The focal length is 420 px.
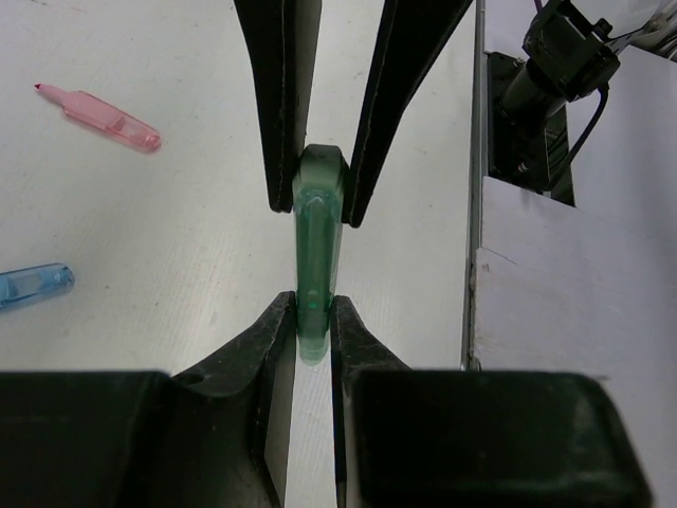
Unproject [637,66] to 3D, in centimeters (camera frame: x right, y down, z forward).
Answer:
(46.8, -29.3, 62.7)

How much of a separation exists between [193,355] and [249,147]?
19.9 centimetres

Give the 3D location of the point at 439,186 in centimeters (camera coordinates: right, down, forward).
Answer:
(11.3, -7.4, 43.1)

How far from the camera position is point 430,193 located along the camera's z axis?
424 mm

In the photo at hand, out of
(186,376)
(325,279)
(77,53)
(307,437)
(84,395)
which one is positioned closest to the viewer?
(84,395)

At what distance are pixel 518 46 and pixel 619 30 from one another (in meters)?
0.228

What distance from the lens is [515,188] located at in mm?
453

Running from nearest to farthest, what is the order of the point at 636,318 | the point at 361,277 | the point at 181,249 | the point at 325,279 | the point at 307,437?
the point at 325,279 < the point at 307,437 < the point at 181,249 < the point at 361,277 < the point at 636,318

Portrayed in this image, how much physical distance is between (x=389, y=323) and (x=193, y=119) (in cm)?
26.4

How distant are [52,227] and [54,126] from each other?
99 mm

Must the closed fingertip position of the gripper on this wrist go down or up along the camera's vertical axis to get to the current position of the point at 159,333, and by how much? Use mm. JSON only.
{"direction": "down", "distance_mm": 40}

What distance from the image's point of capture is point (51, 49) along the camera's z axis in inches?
15.23

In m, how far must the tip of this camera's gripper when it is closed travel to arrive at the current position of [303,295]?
0.021

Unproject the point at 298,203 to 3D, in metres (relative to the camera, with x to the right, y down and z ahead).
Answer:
(-0.008, -0.014, 0.107)

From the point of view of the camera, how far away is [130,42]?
41.2 cm

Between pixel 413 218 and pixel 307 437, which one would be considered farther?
pixel 413 218

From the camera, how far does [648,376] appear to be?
40.0 cm

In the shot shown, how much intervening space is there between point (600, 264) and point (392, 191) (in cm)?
24.2

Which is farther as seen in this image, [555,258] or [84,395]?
[555,258]

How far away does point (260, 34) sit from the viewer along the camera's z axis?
0.266ft

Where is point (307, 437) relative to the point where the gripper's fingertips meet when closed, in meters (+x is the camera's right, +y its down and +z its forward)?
(-0.012, 0.115, 0.153)

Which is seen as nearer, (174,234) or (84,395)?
(84,395)

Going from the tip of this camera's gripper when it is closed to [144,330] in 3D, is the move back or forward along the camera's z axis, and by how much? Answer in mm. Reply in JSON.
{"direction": "forward", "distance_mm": 157}

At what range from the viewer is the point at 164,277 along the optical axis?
32.6cm

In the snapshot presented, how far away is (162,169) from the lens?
1.191 feet

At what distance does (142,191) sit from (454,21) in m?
0.330

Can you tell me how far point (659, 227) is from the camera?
49.3 cm
